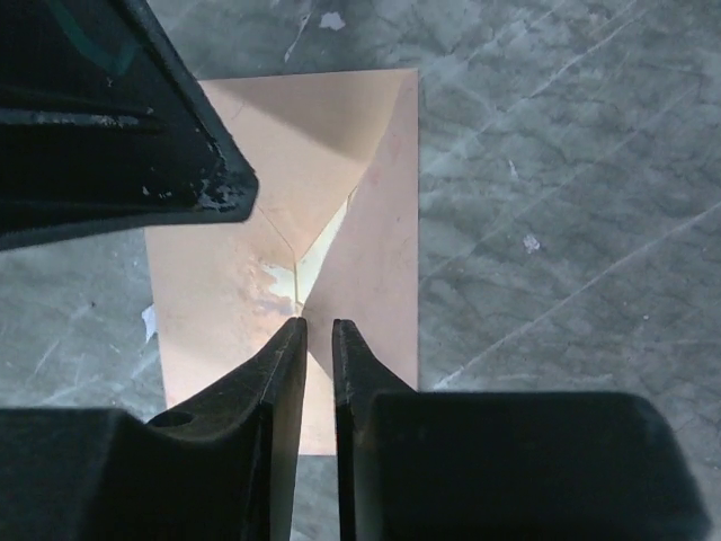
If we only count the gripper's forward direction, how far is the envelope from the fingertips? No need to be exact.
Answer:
0.05 m
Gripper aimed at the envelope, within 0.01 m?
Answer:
No
